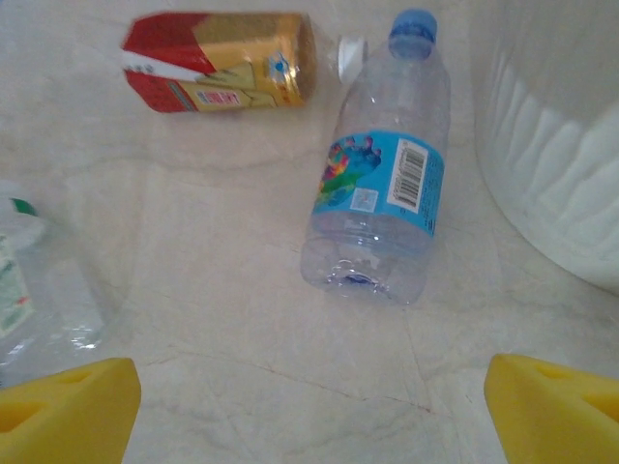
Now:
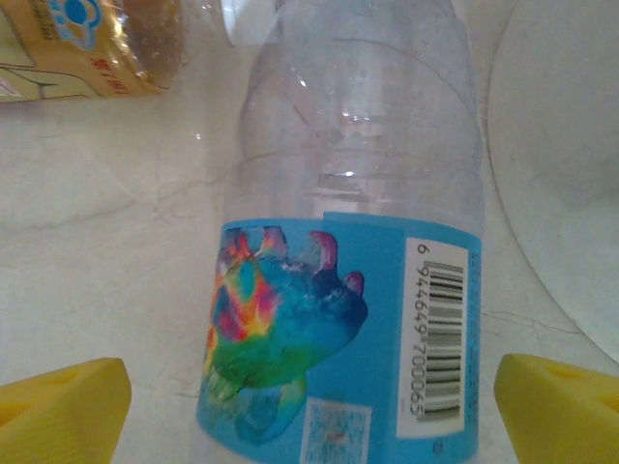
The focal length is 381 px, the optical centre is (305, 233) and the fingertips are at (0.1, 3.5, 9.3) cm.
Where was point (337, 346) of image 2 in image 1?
[368, 172]
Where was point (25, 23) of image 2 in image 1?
[258, 70]
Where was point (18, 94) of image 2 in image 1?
[240, 103]
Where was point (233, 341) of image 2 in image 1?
[330, 178]
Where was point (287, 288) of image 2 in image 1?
[353, 155]
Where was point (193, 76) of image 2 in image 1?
[318, 100]
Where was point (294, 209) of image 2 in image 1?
[359, 130]
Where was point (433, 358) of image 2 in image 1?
[405, 181]
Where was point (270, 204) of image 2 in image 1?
[350, 131]
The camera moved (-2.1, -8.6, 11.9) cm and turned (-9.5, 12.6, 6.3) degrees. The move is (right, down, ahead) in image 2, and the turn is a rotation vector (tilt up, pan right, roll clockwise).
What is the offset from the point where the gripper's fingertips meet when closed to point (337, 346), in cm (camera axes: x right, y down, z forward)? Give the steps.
Match in image 1: (368, 172)
Lens distortion: small
Without the rotation = (368, 172) rotated by (9.5, -12.6, -6.3) degrees = (274, 103)
Parallax in y = 103 - 346 = -243 px
Pixels from centre = 103 - 233 = -130 px
Depth = (focal length · move down - pixels from centre · move ahead) / parallax = (381 · (-8.6) - (-130) · 11.9) / (-243) = (-3276.6 - (-1547)) / (-243) = -1729.6 / (-243) = 7.1 cm
Right of the camera = (x - centre x) · depth / focal length = (337 - 305) · 7.1 / 381 = 0.6 cm
Down from the camera = (y - centre y) · depth / focal length = (346 - 233) · 7.1 / 381 = 2.1 cm
From the fingertips = (right, down, depth) - fingertips = (0.6, 2.1, 7.1) - (0.1, 3.5, 9.3) = (0.5, -1.4, -2.2) cm
Between the fingers? no
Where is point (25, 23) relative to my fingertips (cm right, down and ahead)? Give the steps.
Match in image 1: (258, 70)
Lens distortion: small
Without the rotation = (258, 70) rotated by (9.5, -12.6, -6.3) degrees = (135, -12)
Parallax in x = 135 - 25 = 110 px
Pixels from centre = 135 - 305 = -170 px
Depth = (focal length · move right - pixels from centre · move ahead) / parallax = (381 · (-2.1) - (-170) · 11.9) / 110 = (-800.1 - (-2023)) / 110 = 1222.9 / 110 = 11.1 cm
Right of the camera = (x - centre x) · depth / focal length = (25 - 305) · 11.1 / 381 = -8.2 cm
Down from the camera = (y - centre y) · depth / focal length = (23 - 233) · 11.1 / 381 = -6.1 cm
From the fingertips = (right, down, depth) - fingertips = (-8.2, -6.1, 11.1) - (0.1, 3.5, 9.3) = (-8.3, -9.6, 1.8) cm
Between the fingers? no
